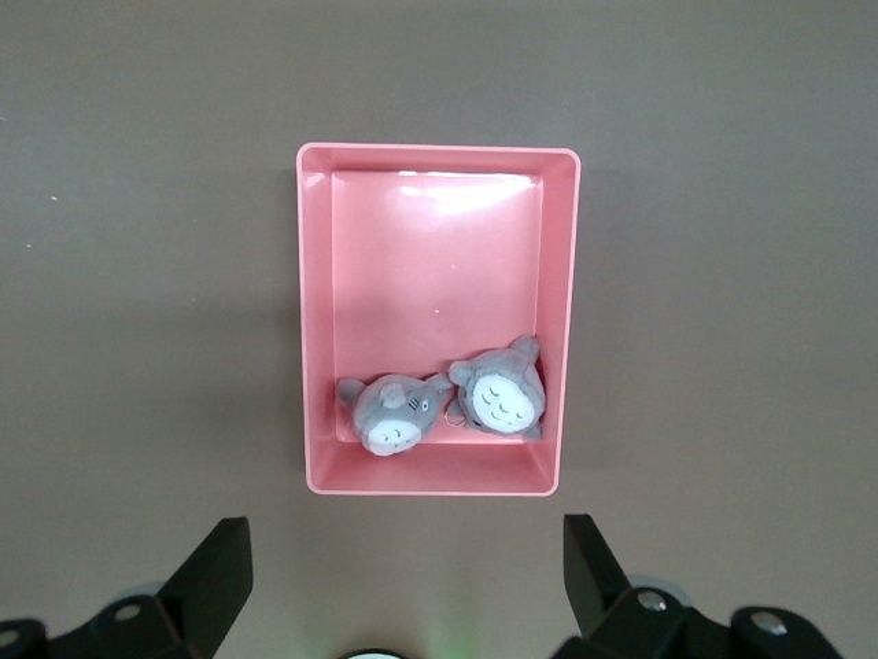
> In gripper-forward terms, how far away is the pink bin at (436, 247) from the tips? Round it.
about 16 in
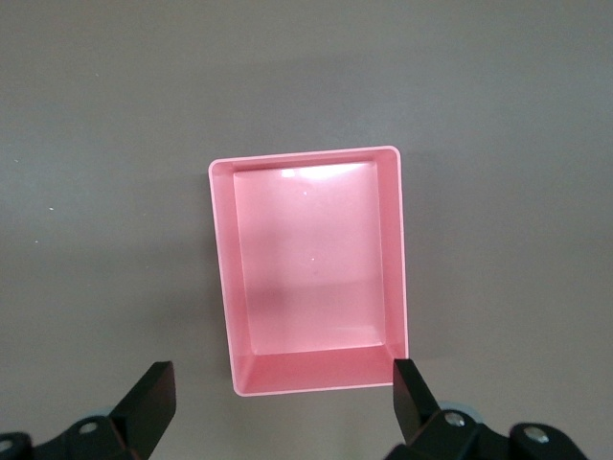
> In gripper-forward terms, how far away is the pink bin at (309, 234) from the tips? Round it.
about 16 in
